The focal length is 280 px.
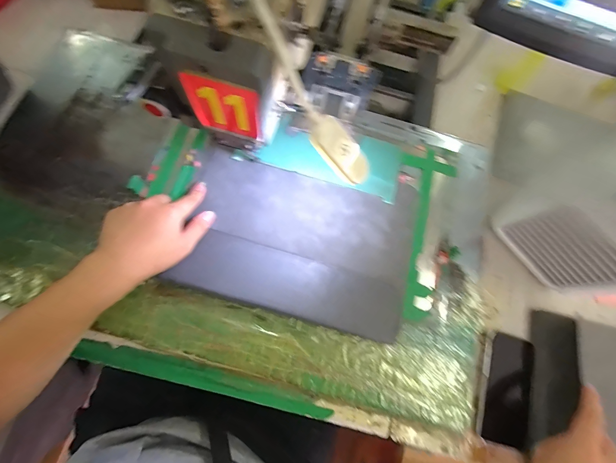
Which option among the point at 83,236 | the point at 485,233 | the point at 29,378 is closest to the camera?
the point at 29,378

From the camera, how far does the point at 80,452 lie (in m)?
0.404

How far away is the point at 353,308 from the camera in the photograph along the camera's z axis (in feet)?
1.313

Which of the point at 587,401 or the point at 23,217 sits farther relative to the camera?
the point at 23,217

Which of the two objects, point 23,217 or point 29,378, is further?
point 23,217

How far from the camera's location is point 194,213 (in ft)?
1.286

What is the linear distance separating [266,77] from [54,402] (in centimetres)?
93.6

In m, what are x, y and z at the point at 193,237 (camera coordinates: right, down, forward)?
(-0.156, 0.008, 0.381)

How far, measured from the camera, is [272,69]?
0.248 metres

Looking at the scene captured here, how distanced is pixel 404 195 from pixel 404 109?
0.705 feet

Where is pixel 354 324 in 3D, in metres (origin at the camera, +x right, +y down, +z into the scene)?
(0.066, 0.132, 0.398)

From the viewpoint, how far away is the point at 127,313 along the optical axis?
38.0 centimetres

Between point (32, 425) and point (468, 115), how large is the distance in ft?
3.911

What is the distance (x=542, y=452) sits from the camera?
336mm

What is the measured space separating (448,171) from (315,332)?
343mm

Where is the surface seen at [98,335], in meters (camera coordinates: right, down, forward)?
(-0.277, 0.137, 0.370)

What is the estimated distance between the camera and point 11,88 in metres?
0.478

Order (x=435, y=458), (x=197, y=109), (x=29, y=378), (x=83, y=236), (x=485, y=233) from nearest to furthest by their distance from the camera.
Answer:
(x=197, y=109), (x=29, y=378), (x=83, y=236), (x=485, y=233), (x=435, y=458)

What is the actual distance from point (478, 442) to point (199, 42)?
1.836ft

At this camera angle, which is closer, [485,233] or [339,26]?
[339,26]

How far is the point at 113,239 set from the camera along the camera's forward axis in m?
0.323

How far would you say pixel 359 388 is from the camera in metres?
0.380

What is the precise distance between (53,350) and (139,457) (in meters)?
0.209
